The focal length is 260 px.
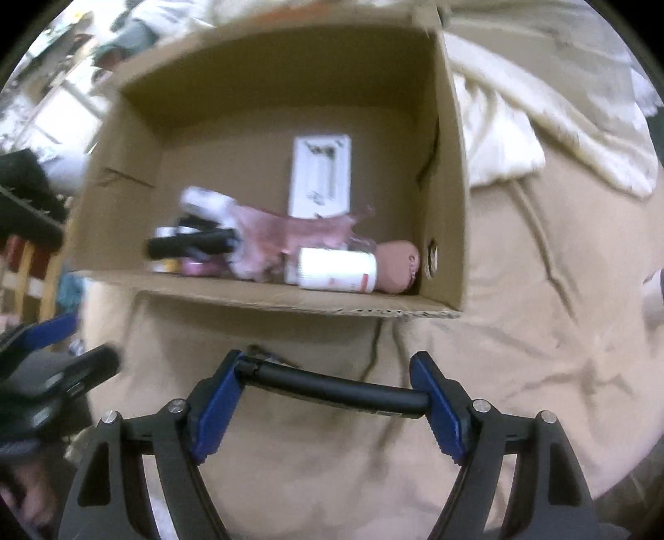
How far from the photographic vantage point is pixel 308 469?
160mm

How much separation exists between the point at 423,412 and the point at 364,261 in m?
0.100

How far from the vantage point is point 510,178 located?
0.611 feet

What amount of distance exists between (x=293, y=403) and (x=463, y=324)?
0.460 feet

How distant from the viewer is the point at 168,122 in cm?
20.9

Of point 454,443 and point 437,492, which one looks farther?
point 437,492

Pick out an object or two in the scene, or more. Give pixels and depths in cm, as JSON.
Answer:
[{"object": "black tube", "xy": [332, 389], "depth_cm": 9.6}]

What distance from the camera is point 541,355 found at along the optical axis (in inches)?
6.00

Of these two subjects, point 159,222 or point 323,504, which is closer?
point 323,504

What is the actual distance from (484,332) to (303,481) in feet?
0.595

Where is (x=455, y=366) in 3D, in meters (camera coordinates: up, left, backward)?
(-0.058, -0.092, -0.166)

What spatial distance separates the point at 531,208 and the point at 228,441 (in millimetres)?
345

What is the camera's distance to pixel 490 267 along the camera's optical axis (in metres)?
0.181

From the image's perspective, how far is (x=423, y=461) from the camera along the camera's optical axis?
0.491ft

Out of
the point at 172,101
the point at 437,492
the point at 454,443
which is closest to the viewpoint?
the point at 454,443

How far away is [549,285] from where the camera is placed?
0.546ft

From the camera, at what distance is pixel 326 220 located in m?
0.181

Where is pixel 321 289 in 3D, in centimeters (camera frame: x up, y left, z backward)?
(-0.1, 0.6, -16.3)
